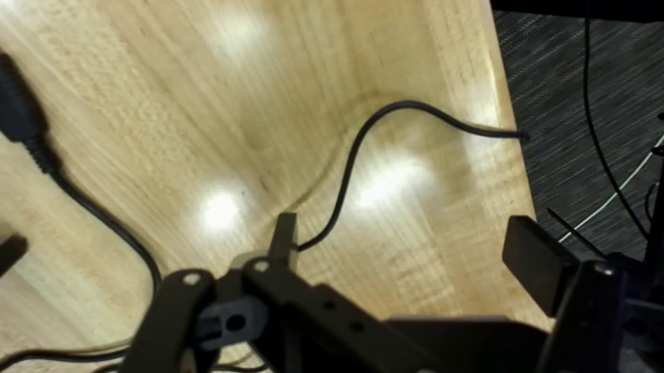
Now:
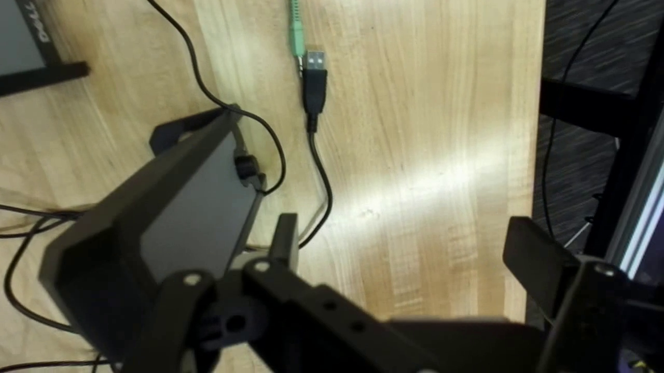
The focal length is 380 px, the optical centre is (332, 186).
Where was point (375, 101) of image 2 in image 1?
[162, 87]
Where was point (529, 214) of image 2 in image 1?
[526, 209]
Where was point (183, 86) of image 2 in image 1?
out of view
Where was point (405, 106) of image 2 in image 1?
[221, 82]
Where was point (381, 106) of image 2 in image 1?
[176, 93]
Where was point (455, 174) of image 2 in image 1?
[367, 176]
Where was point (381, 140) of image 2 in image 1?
[205, 151]
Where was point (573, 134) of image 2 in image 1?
[629, 30]
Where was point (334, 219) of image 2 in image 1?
hidden
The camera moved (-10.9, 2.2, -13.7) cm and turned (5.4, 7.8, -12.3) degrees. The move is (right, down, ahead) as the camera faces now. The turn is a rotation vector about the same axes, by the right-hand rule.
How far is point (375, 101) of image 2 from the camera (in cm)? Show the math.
In image 1: (162, 87)
Lens distortion: small
Corrected for the turn = (162, 87) rotated by (-5.4, -7.8, 12.3) degrees = (124, 78)
Disparity in x = 124 - 375 = -251 px
Pixels from centre = 124 - 332 = -208 px
Depth = (focal length * move right - pixels from centre * move ahead) / disparity = (380 * (-10.9) - (-208) * (-13.7)) / (-251) = (-4142 - 2849.6) / (-251) = -6991.6 / (-251) = 27.9 cm
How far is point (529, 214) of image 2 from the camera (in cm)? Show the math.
In image 1: (526, 209)
Lens distortion: small
Corrected for the turn = (526, 209) rotated by (-5.4, -7.8, 12.3) degrees = (455, 277)
Disparity in x = 455 - 529 = -74 px
Pixels from centre = 455 - 332 = 123 px
Depth = (focal length * move right - pixels from centre * move ahead) / disparity = (380 * (-10.9) - 123 * (-13.7)) / (-74) = (-4142 - (-1685.1)) / (-74) = -2456.9 / (-74) = 33.2 cm
